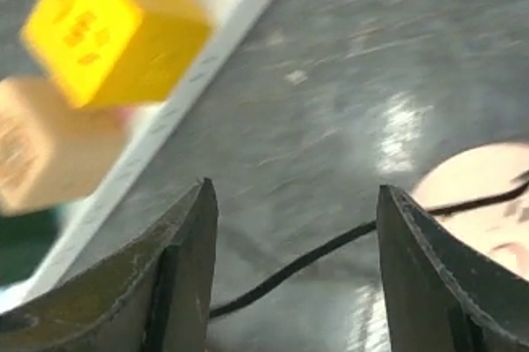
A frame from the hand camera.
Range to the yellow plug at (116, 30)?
295 mm
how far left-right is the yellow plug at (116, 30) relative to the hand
Left by 85 mm
